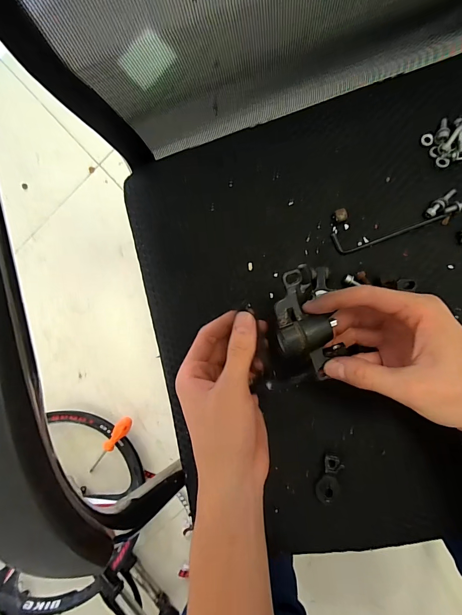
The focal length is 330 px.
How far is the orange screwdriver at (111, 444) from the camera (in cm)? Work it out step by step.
Opposite edges: (126, 416), (91, 473)
Actual size across the line of sight ≈ 16.1 cm
Size in pixels = sqrt((126 - 91)^2 + (473 - 416)^2) = 67 px
Depth = focal length * actual size / size in pixels = 330 * 16.1 / 67 = 79.3 cm
